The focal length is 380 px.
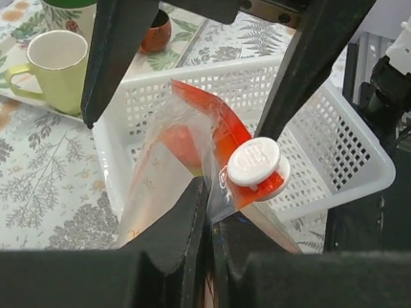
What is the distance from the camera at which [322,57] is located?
125 mm

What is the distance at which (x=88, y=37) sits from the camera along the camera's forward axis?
62.9cm

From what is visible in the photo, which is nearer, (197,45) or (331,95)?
(331,95)

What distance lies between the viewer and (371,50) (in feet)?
2.690

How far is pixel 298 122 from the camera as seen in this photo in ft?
2.012

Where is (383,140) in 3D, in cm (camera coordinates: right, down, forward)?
(30.7, -2.2, 63.8)

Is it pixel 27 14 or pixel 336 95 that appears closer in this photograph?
pixel 336 95

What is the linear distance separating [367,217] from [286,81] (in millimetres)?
483

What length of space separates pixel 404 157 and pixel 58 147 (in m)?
0.563

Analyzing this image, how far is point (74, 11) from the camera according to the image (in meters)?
0.588

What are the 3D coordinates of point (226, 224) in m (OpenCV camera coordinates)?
(0.005, 0.018, 0.096)

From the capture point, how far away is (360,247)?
517 mm

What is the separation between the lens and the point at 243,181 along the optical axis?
0.321ft

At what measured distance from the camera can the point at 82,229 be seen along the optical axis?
0.488 metres

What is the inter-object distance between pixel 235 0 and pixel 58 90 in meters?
0.431

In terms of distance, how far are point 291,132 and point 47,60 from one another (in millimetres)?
395

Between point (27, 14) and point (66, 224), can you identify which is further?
point (27, 14)

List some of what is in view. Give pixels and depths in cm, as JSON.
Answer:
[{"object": "cream cup", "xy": [57, 66], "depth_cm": 54.8}]
